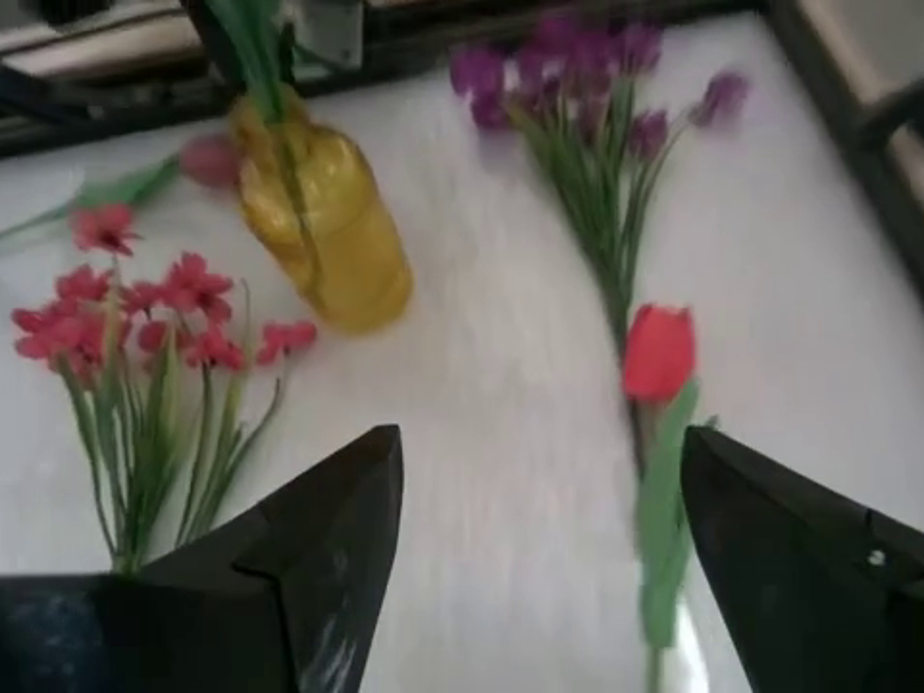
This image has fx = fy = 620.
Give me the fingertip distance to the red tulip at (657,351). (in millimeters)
195 mm

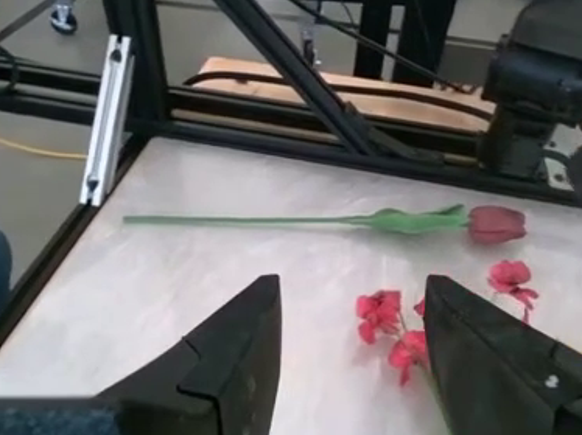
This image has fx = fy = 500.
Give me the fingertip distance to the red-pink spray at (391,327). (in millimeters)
253 mm

